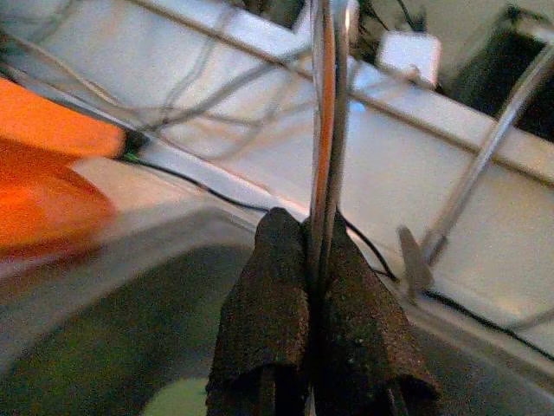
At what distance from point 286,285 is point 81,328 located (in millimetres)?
174

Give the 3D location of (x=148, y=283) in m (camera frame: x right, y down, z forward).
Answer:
(-0.096, 0.060, 0.258)

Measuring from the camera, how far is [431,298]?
45.1 cm

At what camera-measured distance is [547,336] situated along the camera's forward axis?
446 millimetres

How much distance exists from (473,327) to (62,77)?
26.01 inches

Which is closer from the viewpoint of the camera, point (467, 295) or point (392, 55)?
point (392, 55)

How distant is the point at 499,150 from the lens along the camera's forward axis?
1.337ft

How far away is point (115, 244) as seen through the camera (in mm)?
257

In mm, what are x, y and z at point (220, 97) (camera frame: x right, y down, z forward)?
(-78, -145, 475)

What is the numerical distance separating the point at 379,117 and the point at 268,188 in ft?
0.575

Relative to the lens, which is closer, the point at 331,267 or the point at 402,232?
the point at 331,267

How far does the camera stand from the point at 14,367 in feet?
0.466

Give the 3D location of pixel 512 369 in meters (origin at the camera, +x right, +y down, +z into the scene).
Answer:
(0.250, 0.177, 0.367)

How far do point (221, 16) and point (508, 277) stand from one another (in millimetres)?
508

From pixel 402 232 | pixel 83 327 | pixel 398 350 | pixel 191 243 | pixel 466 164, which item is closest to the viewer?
pixel 398 350

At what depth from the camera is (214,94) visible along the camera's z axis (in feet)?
1.560

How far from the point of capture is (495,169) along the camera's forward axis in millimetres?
432

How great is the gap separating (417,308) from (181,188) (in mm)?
328

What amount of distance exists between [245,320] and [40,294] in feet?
0.554

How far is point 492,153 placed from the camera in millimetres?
379

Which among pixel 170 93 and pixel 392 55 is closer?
pixel 392 55

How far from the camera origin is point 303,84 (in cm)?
45.1

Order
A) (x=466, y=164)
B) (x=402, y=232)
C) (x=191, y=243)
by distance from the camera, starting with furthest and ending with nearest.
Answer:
(x=466, y=164) → (x=402, y=232) → (x=191, y=243)
